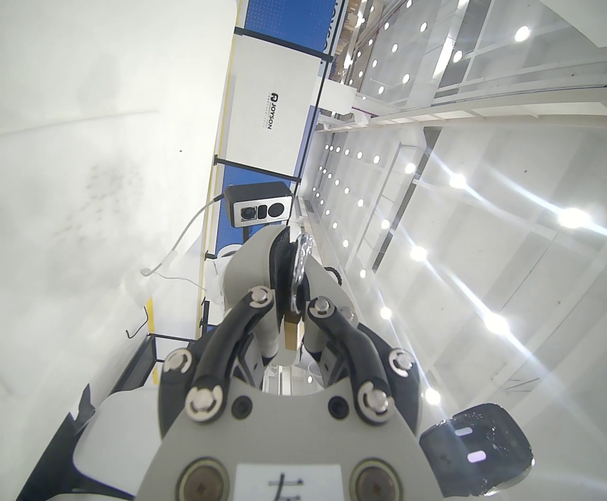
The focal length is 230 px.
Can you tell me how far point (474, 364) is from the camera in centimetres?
532.6

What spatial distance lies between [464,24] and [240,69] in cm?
733.5

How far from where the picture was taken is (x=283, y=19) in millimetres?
2223

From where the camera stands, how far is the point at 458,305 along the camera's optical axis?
5.81 meters

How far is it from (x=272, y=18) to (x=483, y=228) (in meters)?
6.40

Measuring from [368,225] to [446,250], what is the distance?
2.84m

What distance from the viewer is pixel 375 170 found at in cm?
850.5

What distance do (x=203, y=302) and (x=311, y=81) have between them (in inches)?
147.49

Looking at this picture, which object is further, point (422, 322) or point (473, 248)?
point (422, 322)

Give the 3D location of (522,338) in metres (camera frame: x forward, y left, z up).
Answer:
(4.776, -5.168, -2.012)

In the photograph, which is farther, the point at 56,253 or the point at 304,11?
the point at 304,11

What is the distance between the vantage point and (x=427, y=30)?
253.02 inches

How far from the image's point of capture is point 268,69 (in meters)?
2.44

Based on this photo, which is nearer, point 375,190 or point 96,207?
point 96,207

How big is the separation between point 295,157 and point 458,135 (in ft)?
20.04

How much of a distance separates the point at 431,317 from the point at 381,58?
9199 millimetres

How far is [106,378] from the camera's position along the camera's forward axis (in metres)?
1.40

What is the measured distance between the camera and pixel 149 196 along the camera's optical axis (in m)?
0.33

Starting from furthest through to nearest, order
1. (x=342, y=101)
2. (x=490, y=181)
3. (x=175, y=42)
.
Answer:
(x=342, y=101) → (x=490, y=181) → (x=175, y=42)

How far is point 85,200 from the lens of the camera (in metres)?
0.21

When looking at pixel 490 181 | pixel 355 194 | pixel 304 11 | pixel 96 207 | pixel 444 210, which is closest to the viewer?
pixel 96 207

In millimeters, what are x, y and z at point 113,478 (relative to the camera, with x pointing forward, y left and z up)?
(317, 290, -365)

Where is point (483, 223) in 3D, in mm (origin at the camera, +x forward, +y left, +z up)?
(5647, -4854, 668)
